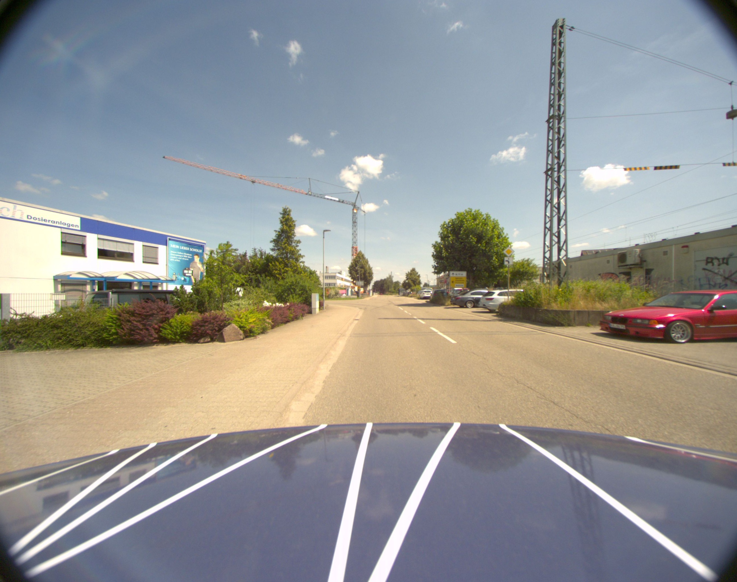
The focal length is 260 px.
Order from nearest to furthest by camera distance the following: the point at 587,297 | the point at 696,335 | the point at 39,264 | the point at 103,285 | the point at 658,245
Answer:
1. the point at 696,335
2. the point at 587,297
3. the point at 658,245
4. the point at 39,264
5. the point at 103,285

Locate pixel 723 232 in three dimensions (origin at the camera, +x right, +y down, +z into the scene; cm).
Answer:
(1313, -227, 960)

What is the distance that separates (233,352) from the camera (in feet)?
23.6

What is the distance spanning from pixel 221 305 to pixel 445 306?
17.7m

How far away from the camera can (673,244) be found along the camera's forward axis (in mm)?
11352

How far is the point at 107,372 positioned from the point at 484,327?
1201 centimetres

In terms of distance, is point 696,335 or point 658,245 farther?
point 658,245

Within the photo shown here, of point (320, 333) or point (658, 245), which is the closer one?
point (320, 333)

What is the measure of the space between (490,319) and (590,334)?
5.06m

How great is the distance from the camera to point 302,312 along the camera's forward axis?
50.7 ft

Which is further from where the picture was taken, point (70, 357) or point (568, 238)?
point (568, 238)

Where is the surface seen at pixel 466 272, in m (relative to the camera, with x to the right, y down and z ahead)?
(8.63, -1.89, 23.11)

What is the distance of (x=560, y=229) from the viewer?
11.7 meters

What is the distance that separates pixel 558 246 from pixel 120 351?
54.2 feet

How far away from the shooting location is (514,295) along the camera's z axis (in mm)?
12600

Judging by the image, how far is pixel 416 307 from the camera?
23.7 metres

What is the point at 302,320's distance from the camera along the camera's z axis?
13.9 m

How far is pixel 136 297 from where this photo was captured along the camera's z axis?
12.0 meters

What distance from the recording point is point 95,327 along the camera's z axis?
7966mm

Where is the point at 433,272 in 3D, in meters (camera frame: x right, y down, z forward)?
(6.28, -2.07, 25.68)

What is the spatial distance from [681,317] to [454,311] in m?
12.4

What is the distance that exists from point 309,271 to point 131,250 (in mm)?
13111

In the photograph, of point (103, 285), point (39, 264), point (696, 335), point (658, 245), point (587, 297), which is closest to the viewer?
point (696, 335)
